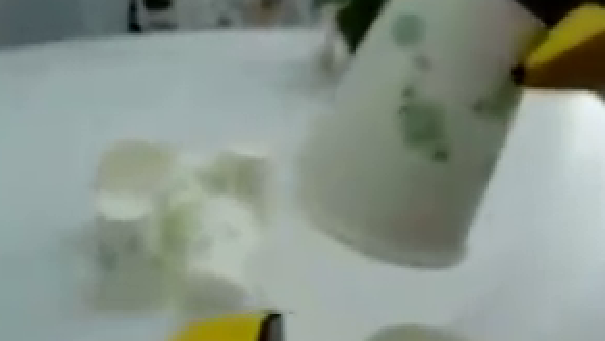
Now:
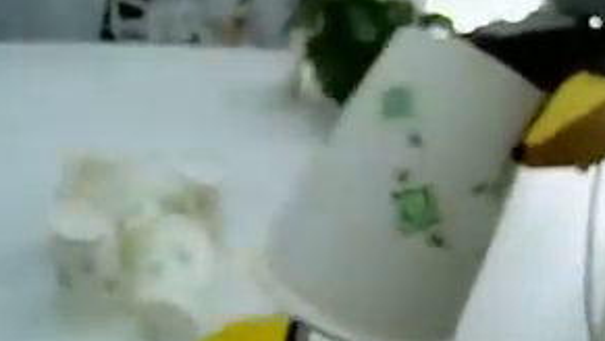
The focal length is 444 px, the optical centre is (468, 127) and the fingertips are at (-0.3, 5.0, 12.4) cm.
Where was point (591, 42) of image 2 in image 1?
out of view
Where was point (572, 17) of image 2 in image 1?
out of view
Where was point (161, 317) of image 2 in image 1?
[208, 289]
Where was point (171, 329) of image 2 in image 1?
[218, 300]
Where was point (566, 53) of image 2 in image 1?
out of view
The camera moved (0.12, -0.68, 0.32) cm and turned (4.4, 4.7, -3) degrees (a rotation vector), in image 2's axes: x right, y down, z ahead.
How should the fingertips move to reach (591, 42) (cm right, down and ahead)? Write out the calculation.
In image 1: out of view, so can't triangulate
Estimated depth ≈ 22.4 cm
Right of the camera ≈ 6.5 cm
Down from the camera ≈ -4.4 cm
Offset = (right, down, depth) − fingertips = (6.5, -4.4, 22.4) − (-0.3, 5.0, 12.4) = (6.8, -9.4, 10.0) cm
Is that point where the fingertips would close? no
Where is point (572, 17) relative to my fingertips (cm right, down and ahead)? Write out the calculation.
In image 1: out of view, so can't triangulate
Estimated depth ≈ 23.1 cm
Right of the camera ≈ 5.7 cm
Down from the camera ≈ -5.9 cm
Offset = (right, down, depth) − fingertips = (5.7, -5.9, 23.1) − (-0.3, 5.0, 12.4) = (6.0, -10.9, 10.7) cm
Is that point where the fingertips would close? no
